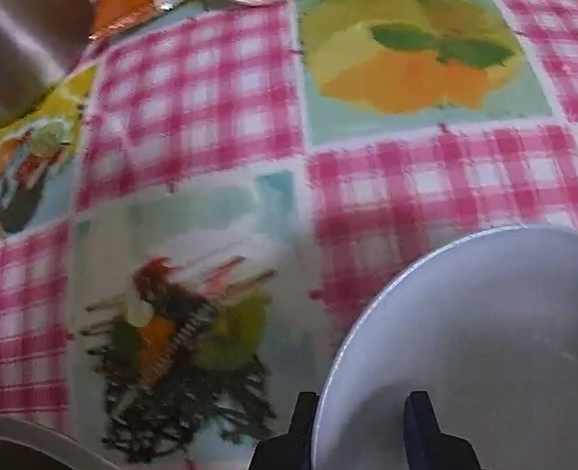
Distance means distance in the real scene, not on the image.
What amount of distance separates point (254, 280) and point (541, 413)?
11.5 cm

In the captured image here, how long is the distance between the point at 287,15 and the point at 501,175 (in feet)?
0.480

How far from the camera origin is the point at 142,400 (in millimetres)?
155

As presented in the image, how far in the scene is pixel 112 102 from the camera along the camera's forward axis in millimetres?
222

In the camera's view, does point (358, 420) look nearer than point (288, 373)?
Yes

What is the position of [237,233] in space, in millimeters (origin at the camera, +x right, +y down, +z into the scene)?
(-21, -1, 171)

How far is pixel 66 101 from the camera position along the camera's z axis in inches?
9.43

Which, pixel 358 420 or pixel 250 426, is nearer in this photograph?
pixel 358 420

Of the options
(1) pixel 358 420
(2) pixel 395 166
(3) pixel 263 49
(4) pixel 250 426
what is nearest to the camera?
(1) pixel 358 420

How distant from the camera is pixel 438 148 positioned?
16.6 centimetres

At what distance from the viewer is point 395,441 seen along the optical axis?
10.9 centimetres

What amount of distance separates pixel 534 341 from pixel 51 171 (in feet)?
0.829

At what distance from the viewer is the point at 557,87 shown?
0.540 feet

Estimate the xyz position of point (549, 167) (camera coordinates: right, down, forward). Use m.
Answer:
(0.109, -0.033, 0.152)

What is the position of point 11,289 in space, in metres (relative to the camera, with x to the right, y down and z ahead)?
(-0.157, 0.023, 0.195)

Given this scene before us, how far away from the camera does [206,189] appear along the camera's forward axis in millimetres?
182

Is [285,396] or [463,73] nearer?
[285,396]

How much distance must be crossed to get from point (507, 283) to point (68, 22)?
1.012ft

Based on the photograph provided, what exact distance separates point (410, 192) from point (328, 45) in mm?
94

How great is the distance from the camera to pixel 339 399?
3.79 inches

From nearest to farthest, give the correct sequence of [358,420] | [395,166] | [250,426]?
[358,420], [250,426], [395,166]

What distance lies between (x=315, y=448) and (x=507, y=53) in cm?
19.8

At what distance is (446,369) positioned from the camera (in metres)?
0.112
